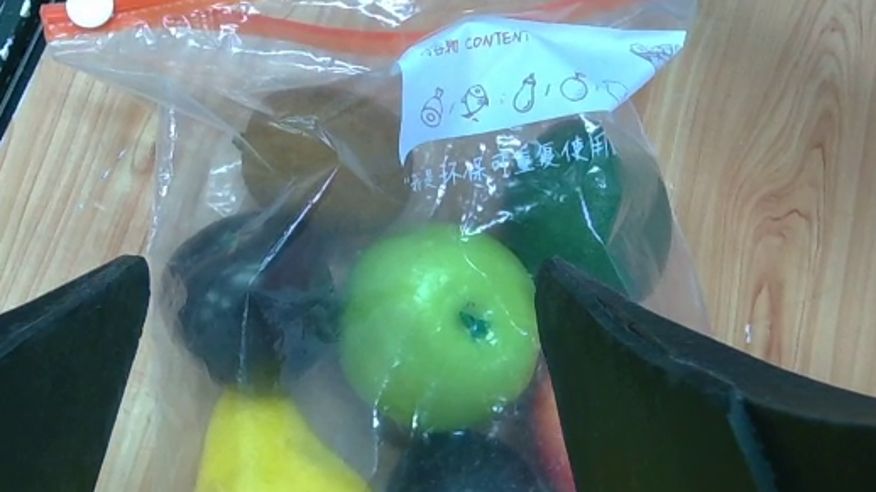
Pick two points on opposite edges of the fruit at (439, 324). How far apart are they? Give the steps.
True span ≈ 7.0 cm
Edges: (439, 224), (439, 428)
Apparent span = 428 - 224 = 204 px
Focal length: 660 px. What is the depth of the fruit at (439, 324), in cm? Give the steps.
Depth = focal length · true span / apparent span = 660 · 7.0 / 204 = 22.6 cm
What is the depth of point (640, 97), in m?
0.33
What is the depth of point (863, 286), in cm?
33.9
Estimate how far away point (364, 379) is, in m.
0.23
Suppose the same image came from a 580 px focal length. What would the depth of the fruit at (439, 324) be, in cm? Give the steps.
Depth = focal length · true span / apparent span = 580 · 7.0 / 204 = 19.9 cm
